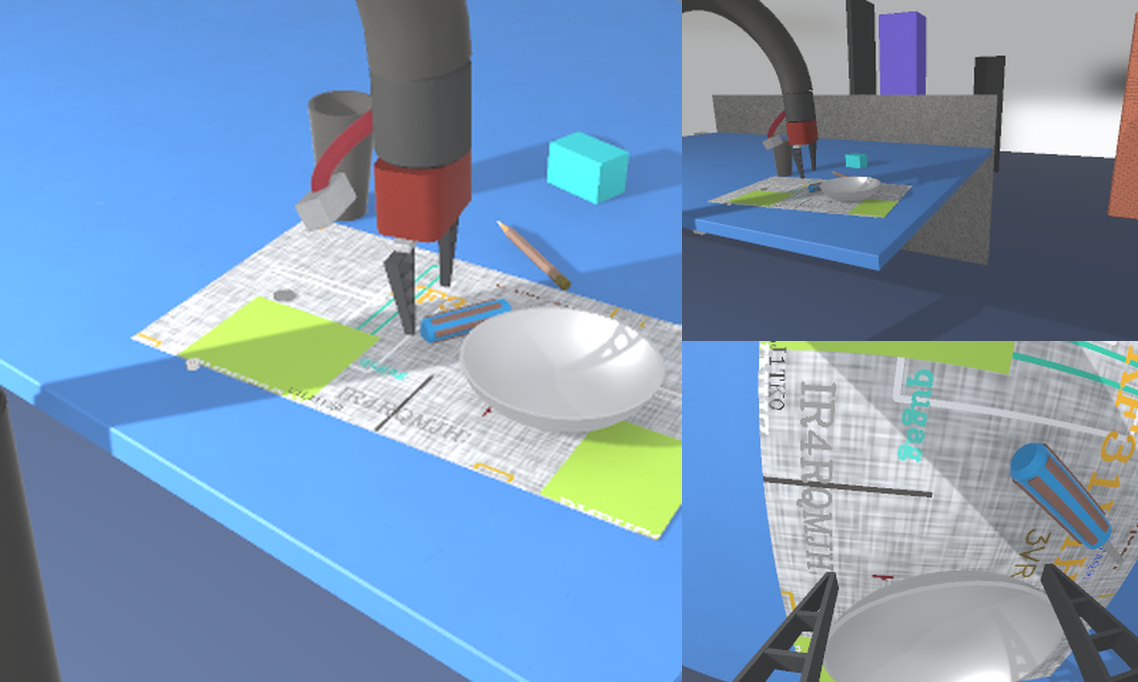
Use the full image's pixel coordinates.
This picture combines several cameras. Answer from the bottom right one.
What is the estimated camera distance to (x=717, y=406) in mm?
122

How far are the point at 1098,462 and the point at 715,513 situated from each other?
0.22 m

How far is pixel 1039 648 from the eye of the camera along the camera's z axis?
0.19 metres

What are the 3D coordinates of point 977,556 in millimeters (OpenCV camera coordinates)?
(40, 27, 177)

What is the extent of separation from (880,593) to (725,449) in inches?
4.18

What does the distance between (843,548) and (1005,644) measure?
14.2cm

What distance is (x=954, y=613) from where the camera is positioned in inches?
7.84

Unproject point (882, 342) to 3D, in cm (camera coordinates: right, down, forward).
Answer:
(-1.2, -6.9, 11.2)

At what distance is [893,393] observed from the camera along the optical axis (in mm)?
124

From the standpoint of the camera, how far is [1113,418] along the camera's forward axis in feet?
0.44

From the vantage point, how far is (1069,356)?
11.6cm

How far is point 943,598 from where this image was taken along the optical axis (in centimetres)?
19.0

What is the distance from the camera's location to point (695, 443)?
13.1 cm

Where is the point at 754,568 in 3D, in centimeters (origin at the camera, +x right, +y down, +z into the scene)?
(-9.9, 3.8, 17.8)

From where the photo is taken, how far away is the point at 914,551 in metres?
0.17
